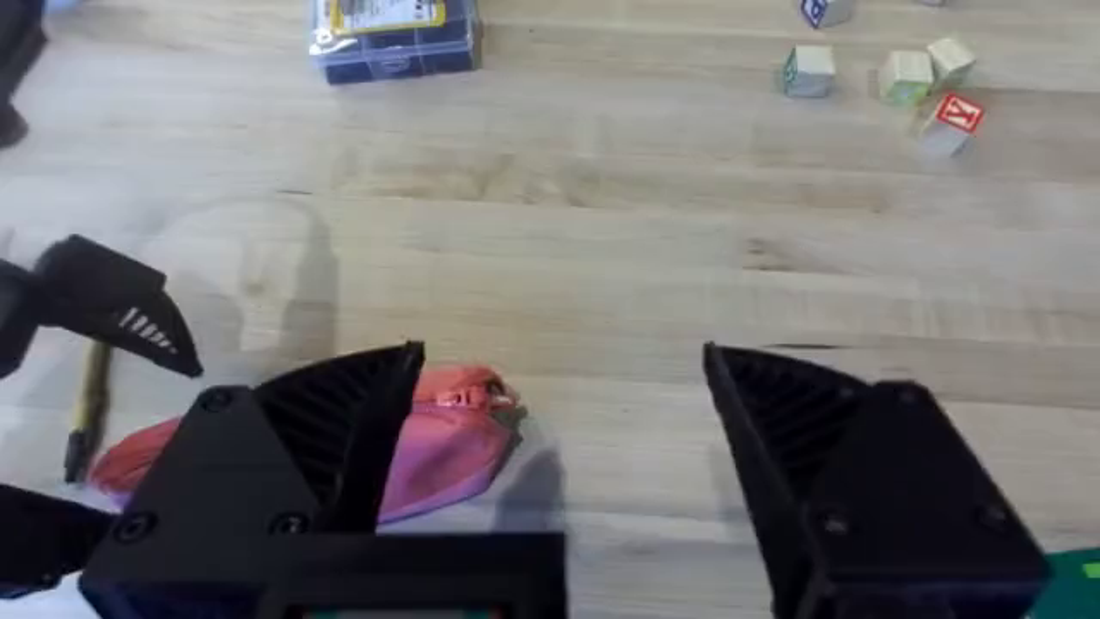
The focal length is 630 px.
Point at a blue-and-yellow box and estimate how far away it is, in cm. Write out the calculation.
Pixel: (392, 36)
Endpoints: (311, 42), (480, 42)
Span in the image = 480 - 311 = 169 px
Physical span ~ 13.7 cm
Distance from the camera = focal length * physical span / span in the image = 630 * 13.7 / 169 = 51.1 cm
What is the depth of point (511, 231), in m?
0.484
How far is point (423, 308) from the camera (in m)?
0.461
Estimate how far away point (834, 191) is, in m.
0.494
